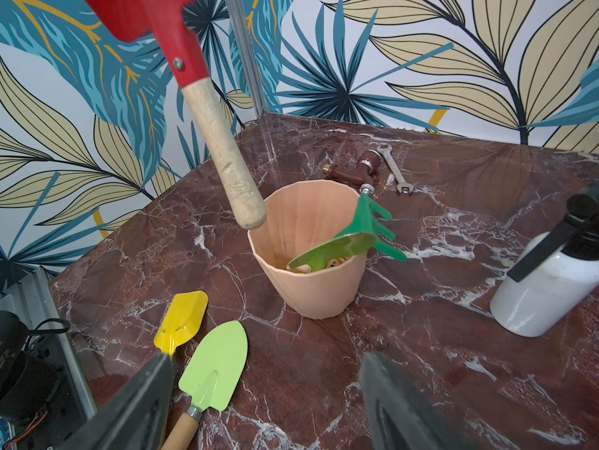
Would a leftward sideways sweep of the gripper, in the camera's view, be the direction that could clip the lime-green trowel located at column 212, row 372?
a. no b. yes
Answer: b
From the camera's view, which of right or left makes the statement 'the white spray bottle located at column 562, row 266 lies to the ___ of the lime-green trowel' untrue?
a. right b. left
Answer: b
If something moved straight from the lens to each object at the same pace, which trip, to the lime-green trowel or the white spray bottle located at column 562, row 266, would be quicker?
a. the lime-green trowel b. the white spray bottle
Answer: b
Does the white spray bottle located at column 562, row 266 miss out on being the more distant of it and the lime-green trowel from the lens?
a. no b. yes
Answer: b
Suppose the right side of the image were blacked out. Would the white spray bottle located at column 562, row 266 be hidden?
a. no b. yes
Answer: b
